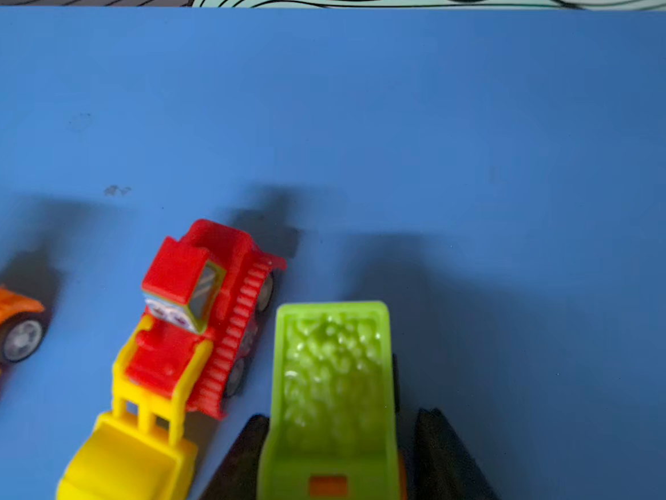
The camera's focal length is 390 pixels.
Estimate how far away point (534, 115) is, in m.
0.138
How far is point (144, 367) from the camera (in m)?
0.093
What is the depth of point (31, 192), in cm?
14.1
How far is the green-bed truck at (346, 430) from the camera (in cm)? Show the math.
Actual size ≈ 2.5 cm
Edge pixels: (269, 430), (396, 430)
Apparent size = 396 − 269 = 127 px
Depth = focal length × actual size ÷ apparent size = 390 × 2.5 ÷ 127 = 7.7 cm
